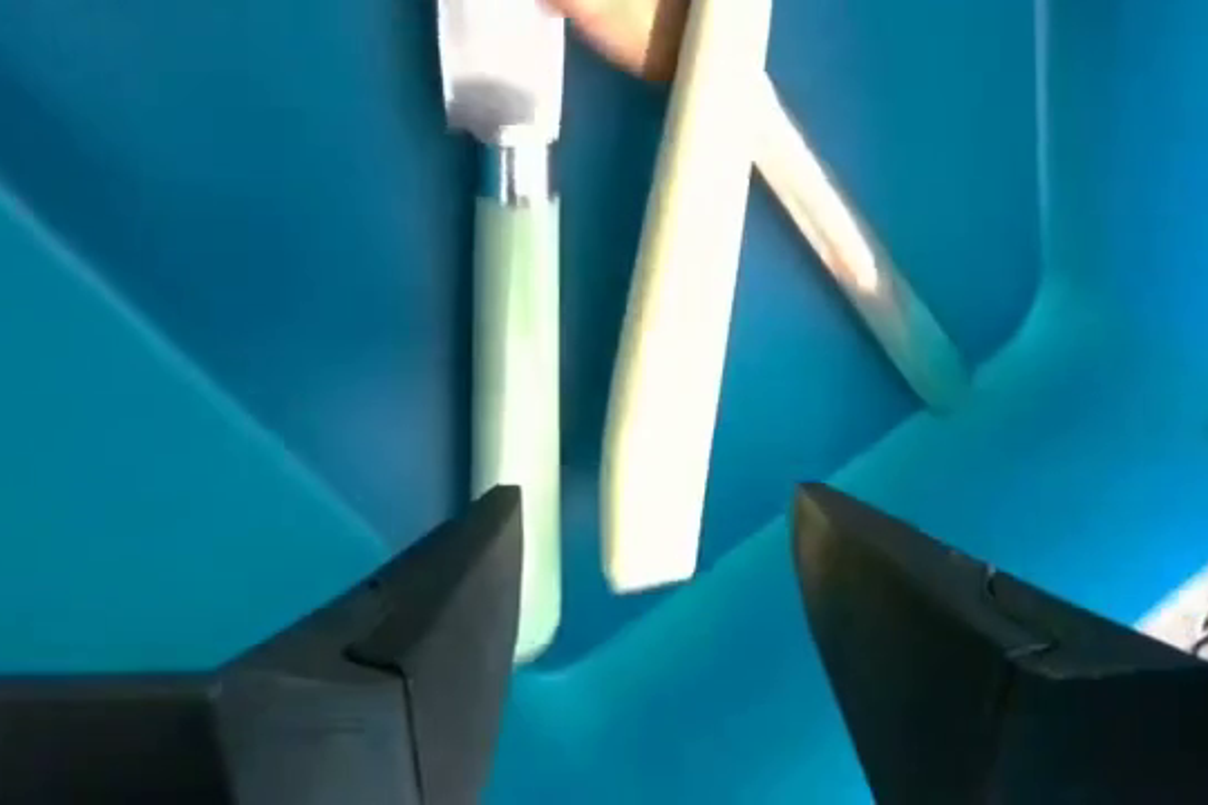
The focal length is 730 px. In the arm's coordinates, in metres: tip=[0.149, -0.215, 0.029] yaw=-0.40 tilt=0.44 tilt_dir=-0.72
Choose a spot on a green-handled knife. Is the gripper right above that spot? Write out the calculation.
Green-handled knife: at (499, 336)
Going straight down, the gripper lands at: (611, 448)
Offset right in the picture ~ -0.016 m
Offset up in the picture ~ 0.019 m
Picture right, in the arm's axes = (cos(yaw), sin(yaw)) = (cos(-0.40), sin(-0.40)) = (0.921, -0.389)
Picture up, in the arm's axes = (-sin(yaw), cos(yaw)) = (0.389, 0.921)
Move = offset right * picture right + offset up * picture up = -0.016 * (0.921, -0.389) + 0.019 * (0.389, 0.921) = (-0.007, 0.024) m
New position = tip + move = (0.149, -0.215) + (-0.007, 0.024) = (0.142, -0.191) m
Distance to move = sqrt((-0.007)**2 + 0.024**2) = 0.025 m
Lined up (within 0.02 m)? 0.025 >= 0.02, so no
